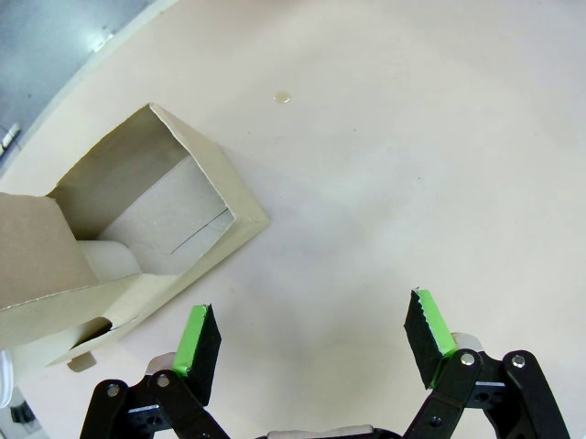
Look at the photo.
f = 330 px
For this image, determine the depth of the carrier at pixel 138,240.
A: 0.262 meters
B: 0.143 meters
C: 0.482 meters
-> A
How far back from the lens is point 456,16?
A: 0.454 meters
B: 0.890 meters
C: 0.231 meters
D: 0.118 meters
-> C
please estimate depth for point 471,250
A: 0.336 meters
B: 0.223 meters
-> B
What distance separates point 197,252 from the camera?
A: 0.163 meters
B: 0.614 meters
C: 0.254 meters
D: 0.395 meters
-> C
